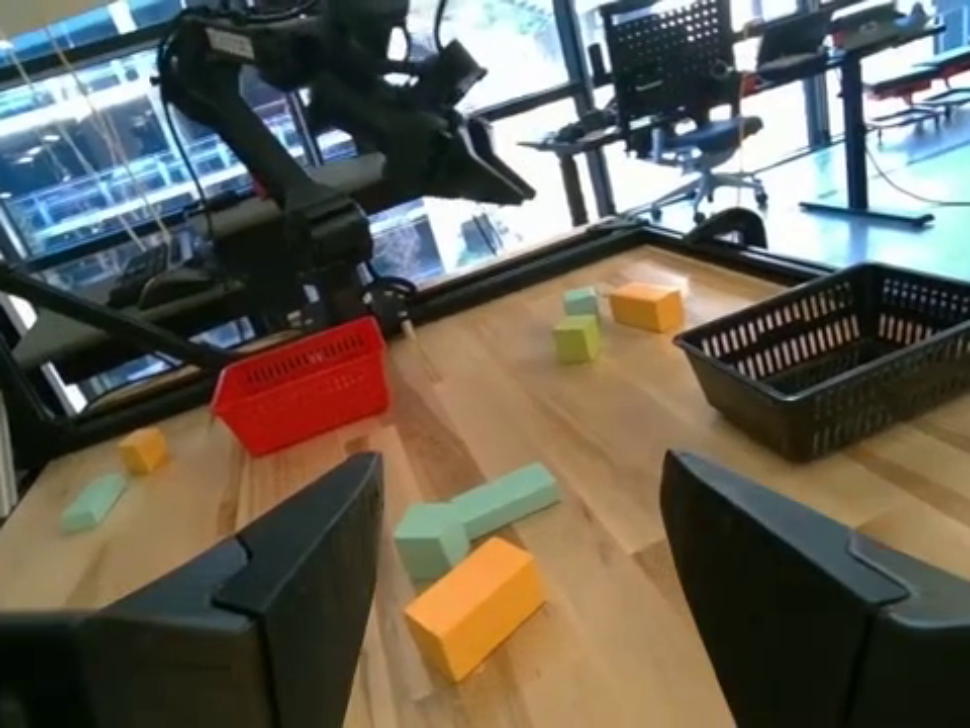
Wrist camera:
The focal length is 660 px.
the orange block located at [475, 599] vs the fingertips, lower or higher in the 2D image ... lower
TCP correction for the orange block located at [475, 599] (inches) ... 0.3 left and 5.9 down
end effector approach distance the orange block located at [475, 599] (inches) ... 5.8
